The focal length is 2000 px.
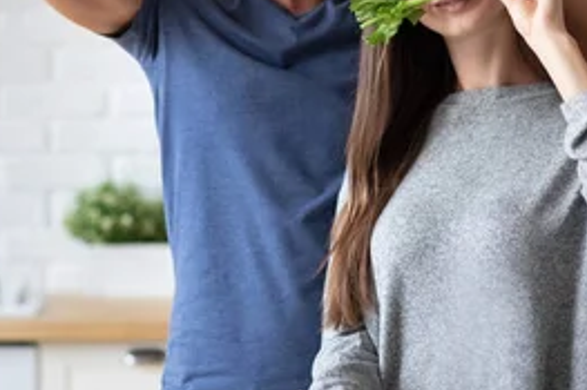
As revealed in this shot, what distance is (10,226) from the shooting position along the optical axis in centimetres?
499

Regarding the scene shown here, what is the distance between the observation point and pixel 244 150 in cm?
294

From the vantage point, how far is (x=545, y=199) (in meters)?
2.58

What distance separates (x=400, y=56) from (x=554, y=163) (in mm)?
290

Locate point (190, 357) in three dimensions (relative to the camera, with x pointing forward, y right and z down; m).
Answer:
(3.00, -0.15, 0.24)

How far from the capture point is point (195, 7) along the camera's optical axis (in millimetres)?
3018

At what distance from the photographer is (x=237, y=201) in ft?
9.71

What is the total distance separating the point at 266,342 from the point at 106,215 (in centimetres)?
195

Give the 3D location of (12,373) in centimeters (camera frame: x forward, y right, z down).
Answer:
(437, -61, 39)

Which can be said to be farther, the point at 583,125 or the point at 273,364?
the point at 273,364

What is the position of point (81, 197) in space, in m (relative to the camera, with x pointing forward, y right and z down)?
(4.88, -0.52, 0.01)

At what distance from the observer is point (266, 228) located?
116 inches

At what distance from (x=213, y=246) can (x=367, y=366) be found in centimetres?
41

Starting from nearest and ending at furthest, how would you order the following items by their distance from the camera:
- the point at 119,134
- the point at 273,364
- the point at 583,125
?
the point at 583,125 → the point at 273,364 → the point at 119,134

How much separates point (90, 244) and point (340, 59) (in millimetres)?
1925

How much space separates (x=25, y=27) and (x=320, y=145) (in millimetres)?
2133

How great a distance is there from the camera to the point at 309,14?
119 inches

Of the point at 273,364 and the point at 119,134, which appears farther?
the point at 119,134

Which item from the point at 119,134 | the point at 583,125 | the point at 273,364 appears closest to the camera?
the point at 583,125

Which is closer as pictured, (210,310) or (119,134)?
(210,310)

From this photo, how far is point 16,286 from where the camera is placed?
4.95 metres

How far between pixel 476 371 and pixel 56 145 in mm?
2543

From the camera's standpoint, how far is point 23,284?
497 centimetres
